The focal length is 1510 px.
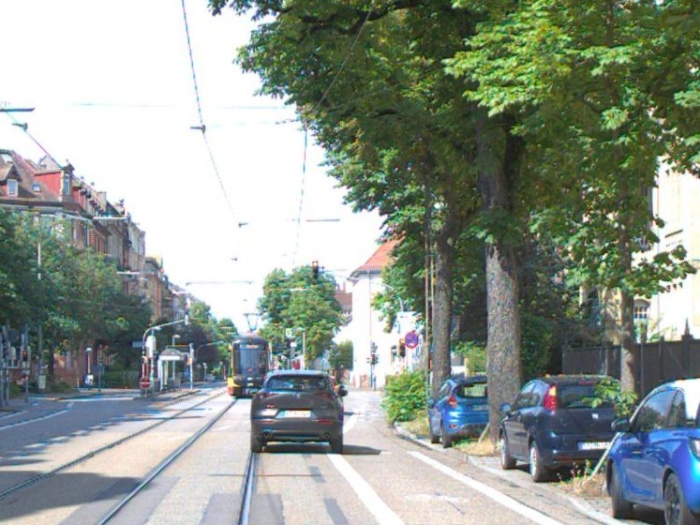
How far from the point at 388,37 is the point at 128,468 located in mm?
10718

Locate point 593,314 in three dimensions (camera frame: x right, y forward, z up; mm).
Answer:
(9636, 60364, -1970)

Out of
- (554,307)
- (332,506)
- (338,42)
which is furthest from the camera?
(554,307)

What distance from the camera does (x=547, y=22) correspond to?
1975cm

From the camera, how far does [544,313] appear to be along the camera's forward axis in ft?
182

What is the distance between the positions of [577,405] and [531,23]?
618cm

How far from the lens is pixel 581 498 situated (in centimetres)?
1835

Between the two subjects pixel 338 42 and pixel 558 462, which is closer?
pixel 558 462

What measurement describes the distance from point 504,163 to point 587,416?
9696 mm

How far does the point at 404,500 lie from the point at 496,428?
1057 centimetres

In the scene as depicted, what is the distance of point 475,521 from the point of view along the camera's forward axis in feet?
52.1

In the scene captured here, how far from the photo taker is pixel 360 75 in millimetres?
32433

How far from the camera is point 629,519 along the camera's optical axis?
16.6 meters

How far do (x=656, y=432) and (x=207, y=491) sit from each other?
6293 mm

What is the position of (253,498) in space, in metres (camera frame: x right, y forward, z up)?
(-1.16, 18.09, -2.71)

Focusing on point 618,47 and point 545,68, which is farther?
point 618,47

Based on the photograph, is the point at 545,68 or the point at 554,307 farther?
the point at 554,307

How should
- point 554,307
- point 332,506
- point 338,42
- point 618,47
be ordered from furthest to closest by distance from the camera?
point 554,307
point 338,42
point 618,47
point 332,506

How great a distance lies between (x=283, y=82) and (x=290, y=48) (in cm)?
97

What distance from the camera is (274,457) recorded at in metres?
26.8

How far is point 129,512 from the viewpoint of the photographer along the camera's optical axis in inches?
648

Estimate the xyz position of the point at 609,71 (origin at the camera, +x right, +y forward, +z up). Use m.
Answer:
(3.28, 19.47, 2.28)

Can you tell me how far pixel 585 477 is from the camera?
2011cm
